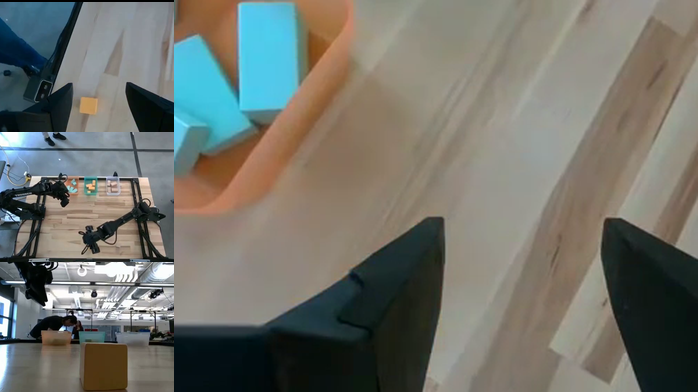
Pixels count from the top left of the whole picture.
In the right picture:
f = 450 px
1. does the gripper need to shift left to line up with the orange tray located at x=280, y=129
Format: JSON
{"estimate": true}
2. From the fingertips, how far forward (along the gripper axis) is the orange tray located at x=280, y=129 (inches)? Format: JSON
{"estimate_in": 4.0}
